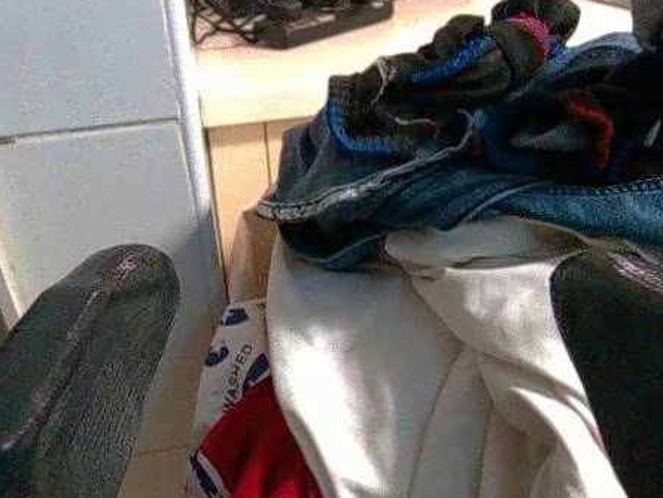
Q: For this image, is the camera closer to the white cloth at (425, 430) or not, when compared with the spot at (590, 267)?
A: no
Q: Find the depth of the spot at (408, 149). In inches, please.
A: 11.3
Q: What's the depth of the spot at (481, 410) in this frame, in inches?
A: 9.9
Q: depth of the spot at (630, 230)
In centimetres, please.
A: 24.8
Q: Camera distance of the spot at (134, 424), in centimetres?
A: 8.5
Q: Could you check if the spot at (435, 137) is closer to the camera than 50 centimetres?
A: yes
